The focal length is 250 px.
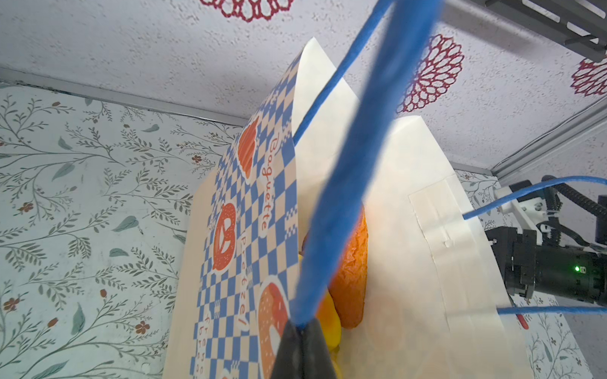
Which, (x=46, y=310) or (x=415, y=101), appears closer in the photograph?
(x=46, y=310)

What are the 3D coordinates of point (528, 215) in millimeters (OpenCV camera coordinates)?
(315, 34, 351)

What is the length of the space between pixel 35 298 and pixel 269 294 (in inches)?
13.74

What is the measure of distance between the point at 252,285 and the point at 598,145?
863 mm

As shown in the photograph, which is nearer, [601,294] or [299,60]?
[299,60]

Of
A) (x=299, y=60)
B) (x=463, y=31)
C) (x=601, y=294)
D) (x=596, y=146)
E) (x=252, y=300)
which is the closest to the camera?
(x=252, y=300)

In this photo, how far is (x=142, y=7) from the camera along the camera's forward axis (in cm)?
36.7

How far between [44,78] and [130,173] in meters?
0.228

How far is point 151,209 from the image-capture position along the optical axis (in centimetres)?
38.3

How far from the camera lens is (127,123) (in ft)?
1.428

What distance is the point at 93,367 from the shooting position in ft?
0.937

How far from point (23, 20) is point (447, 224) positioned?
62.1 centimetres

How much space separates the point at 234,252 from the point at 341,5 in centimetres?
38.5

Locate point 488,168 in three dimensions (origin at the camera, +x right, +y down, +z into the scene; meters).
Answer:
(0.578, -0.063, 0.785)

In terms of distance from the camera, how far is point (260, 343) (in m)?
0.121

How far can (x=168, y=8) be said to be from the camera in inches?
14.59

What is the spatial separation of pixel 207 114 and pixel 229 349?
0.438m

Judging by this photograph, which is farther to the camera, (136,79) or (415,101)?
(415,101)

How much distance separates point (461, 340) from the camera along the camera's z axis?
212 millimetres

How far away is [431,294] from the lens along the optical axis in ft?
0.803

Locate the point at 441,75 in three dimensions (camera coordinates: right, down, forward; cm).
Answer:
(27.2, -21.2, 49.7)

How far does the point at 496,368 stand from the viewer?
18.7 cm

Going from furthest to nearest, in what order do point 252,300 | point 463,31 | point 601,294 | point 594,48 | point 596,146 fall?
point 596,146
point 463,31
point 594,48
point 601,294
point 252,300
